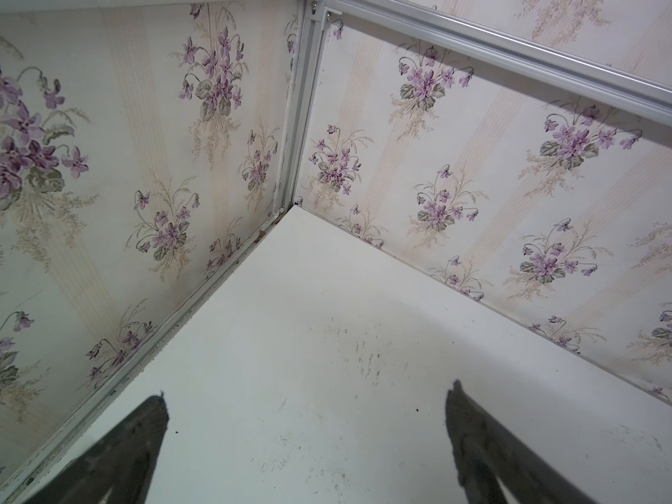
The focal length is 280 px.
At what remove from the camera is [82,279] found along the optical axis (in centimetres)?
28.1

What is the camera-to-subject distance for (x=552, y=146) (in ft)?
1.530

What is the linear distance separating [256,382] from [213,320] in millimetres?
115

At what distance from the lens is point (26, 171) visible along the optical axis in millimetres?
194

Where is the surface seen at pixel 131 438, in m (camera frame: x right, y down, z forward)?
(-0.055, 0.047, 0.071)

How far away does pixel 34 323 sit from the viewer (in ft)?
0.825

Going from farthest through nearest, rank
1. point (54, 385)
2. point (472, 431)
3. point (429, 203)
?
point (429, 203)
point (54, 385)
point (472, 431)

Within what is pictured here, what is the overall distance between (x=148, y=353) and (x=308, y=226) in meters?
0.372

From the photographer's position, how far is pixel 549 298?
600 mm

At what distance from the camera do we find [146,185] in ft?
1.001

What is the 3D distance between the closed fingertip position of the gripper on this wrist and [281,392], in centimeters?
33.8

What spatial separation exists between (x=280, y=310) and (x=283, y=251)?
128 millimetres

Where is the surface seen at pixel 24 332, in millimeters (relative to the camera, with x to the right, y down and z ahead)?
(-305, 74, 246)

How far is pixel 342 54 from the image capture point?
0.479 meters

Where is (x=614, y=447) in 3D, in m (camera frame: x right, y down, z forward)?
(0.435, 0.288, 0.500)

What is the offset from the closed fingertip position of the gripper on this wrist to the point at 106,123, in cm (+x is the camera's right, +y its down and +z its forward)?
(-19.8, -15.8, 13.9)

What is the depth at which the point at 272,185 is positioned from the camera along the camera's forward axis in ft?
2.009

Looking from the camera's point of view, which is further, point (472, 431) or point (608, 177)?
point (608, 177)

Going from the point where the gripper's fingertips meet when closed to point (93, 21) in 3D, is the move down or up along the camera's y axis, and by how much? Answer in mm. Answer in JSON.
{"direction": "up", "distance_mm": 212}

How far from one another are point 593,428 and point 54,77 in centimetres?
80.1

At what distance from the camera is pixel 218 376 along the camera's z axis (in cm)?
38.4

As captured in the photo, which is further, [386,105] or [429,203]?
[429,203]

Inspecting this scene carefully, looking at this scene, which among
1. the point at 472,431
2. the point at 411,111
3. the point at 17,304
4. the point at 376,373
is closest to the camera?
the point at 472,431

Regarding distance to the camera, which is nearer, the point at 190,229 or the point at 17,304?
the point at 17,304

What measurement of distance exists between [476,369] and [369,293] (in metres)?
0.214

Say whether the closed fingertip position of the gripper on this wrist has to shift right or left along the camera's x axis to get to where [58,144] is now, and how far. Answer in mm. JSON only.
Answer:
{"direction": "left", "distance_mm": 217}

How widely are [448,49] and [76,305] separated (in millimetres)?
584
